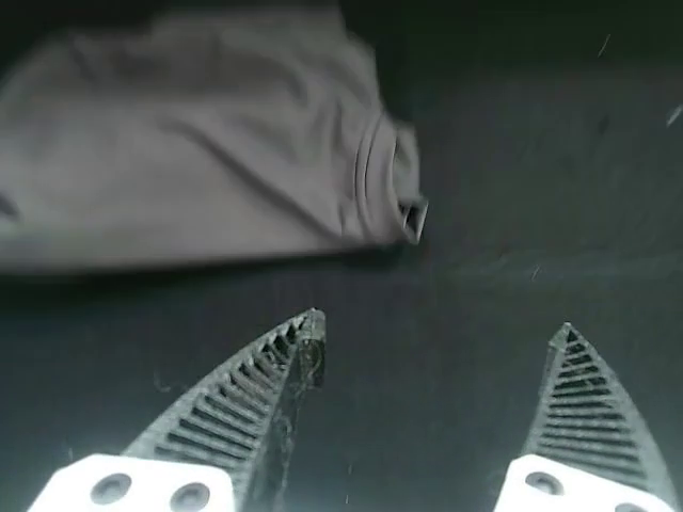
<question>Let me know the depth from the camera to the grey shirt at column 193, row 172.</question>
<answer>33.7 cm</answer>
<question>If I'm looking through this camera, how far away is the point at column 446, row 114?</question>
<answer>34.9 cm</answer>
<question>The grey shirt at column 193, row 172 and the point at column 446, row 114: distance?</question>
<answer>18.4 cm</answer>
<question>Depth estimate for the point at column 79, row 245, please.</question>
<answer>32.2 cm</answer>
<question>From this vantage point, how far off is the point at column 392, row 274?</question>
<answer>32.7 cm</answer>
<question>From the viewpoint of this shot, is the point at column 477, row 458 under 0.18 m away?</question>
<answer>no</answer>
